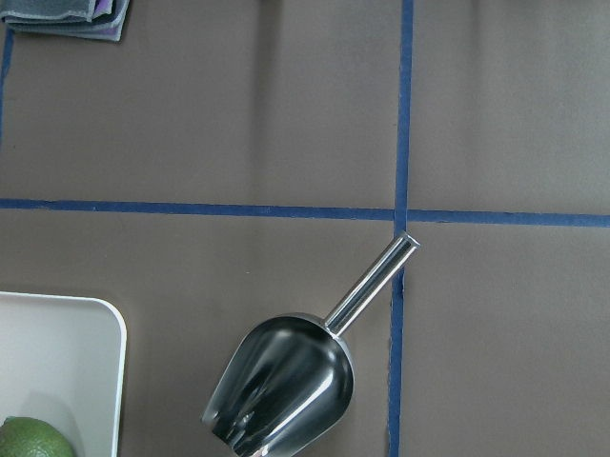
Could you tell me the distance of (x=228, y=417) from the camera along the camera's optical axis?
36.4cm

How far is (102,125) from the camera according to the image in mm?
431

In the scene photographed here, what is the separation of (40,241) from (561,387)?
0.487 m

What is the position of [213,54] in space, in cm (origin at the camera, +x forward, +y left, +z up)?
(42.1, 8.8, 16.5)

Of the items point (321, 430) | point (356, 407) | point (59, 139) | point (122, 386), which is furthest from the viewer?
point (59, 139)

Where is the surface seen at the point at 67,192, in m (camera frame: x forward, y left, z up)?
(0.430, 0.234, 0.034)

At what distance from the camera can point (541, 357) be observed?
36.0cm

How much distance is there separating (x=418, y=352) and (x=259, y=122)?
0.249 m

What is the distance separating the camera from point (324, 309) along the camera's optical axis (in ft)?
1.271

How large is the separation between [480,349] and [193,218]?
0.278 meters

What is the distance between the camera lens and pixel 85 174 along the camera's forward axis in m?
0.429

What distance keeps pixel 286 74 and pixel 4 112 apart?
0.961ft

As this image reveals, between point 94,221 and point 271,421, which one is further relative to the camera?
point 94,221

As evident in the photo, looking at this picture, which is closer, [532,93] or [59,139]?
[532,93]

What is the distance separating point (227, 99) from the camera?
1.363 feet

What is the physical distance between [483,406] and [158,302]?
0.975ft

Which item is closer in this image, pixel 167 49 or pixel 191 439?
pixel 191 439

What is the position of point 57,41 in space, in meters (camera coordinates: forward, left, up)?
(0.446, 0.252, 0.189)

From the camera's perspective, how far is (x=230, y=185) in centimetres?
40.8

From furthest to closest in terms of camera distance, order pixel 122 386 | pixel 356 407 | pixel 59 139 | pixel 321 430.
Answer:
pixel 59 139, pixel 122 386, pixel 356 407, pixel 321 430

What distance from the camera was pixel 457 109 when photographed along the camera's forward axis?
38.5 cm

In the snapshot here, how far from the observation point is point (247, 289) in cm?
39.8

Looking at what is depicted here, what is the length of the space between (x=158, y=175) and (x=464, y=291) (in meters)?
0.297
